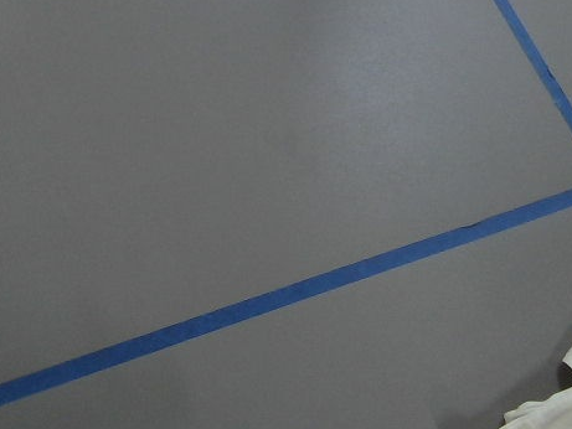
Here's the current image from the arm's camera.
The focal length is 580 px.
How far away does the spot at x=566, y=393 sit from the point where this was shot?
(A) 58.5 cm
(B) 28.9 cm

(B)

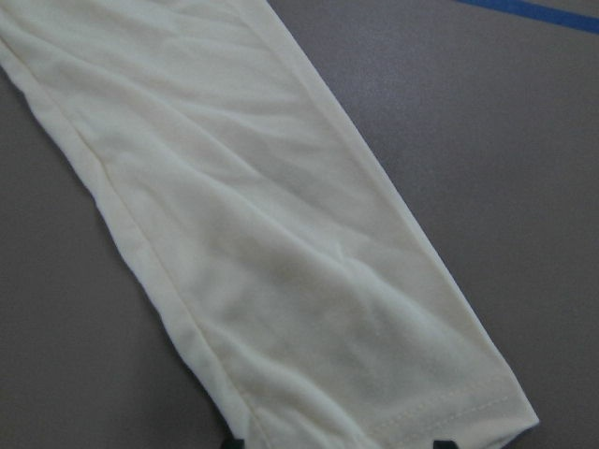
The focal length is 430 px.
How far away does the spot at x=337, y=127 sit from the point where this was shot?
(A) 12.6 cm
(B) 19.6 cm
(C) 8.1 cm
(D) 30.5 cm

(B)

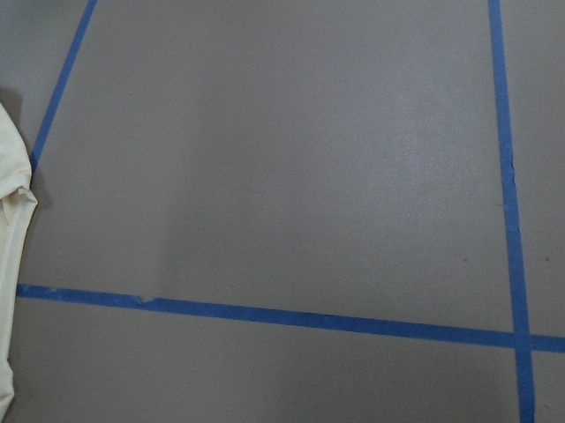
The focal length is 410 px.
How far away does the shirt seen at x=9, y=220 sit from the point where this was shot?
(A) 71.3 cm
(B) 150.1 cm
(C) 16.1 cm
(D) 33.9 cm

(D)

